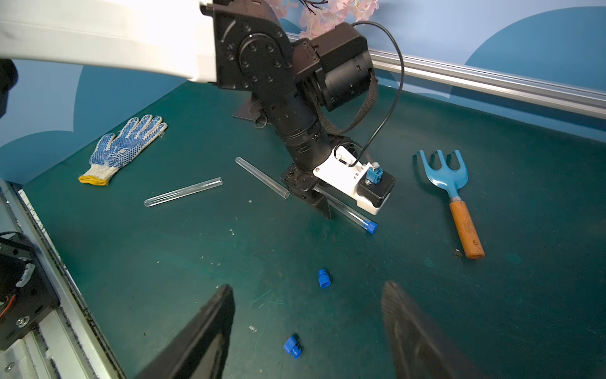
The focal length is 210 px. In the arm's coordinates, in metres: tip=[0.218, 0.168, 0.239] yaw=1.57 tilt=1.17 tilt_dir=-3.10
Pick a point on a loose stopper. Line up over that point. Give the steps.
Loose stopper: at (324, 278)
Where the gripper would land: (319, 345)
Offset right in the picture ≈ 0.011 m
Offset up in the picture ≈ 0.071 m
Picture right, in the arm's axes = (cos(yaw), sin(yaw)) = (cos(1.57), sin(1.57)) = (0.001, 1.000)
Picture up, in the arm's axes = (-sin(yaw), cos(yaw)) = (-1.000, 0.001)
Move = offset right × picture right + offset up × picture up = 0.011 × (0.001, 1.000) + 0.071 × (-1.000, 0.001) = (-0.071, 0.011) m
New position = tip + move = (0.218, 0.168) + (-0.071, 0.011) = (0.147, 0.179) m
Length of the move = √((-0.071)² + 0.011²) = 0.072 m
Lined up before moving (within 0.02 m)? 0.072 ≥ 0.02, so no
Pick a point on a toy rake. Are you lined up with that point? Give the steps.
Toy rake: at (448, 178)
Where the gripper would land: (319, 345)
Offset right in the picture ≈ 0.235 m
Offset up in the picture ≈ 0.220 m
Picture right, in the arm's axes = (cos(yaw), sin(yaw)) = (cos(1.57), sin(1.57)) = (0.001, 1.000)
Picture up, in the arm's axes = (-sin(yaw), cos(yaw)) = (-1.000, 0.001)
Move = offset right × picture right + offset up × picture up = 0.235 × (0.001, 1.000) + 0.220 × (-1.000, 0.001) = (-0.220, 0.235) m
New position = tip + move = (0.218, 0.168) + (-0.220, 0.235) = (-0.002, 0.403) m
Length of the move = √((-0.220)² + 0.235²) = 0.322 m
Lined up (within 0.02 m)? 0.322 ≥ 0.02, so no
